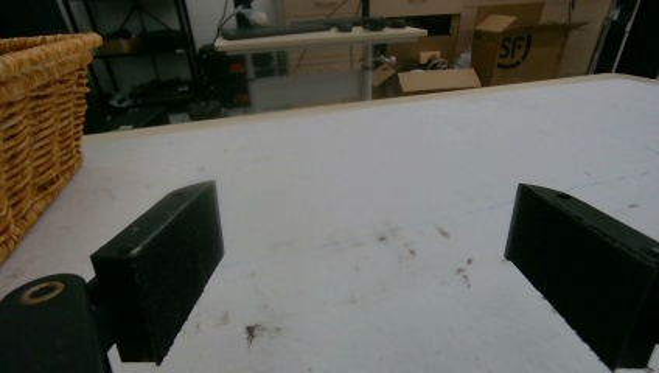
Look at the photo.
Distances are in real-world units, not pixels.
How far apart, point to point, are point (x=76, y=143) and point (x=445, y=112)? Answer in a sentence. As the crow flies, point (x=76, y=143) to point (x=445, y=112) is 317 mm.
Is point (x=552, y=25) more than 1000 mm from where the picture was taken? Write 1 for yes and 0 for no. 1
depth from camera for point (x=331, y=356)
Answer in a sentence. The z-distance from the camera to point (x=331, y=356) is 116 mm.
Of point (x=76, y=143) and point (x=445, y=112), which one is farther from the camera? Answer in a sentence. Between point (x=445, y=112) and point (x=76, y=143), the greater distance from the camera belongs to point (x=445, y=112).
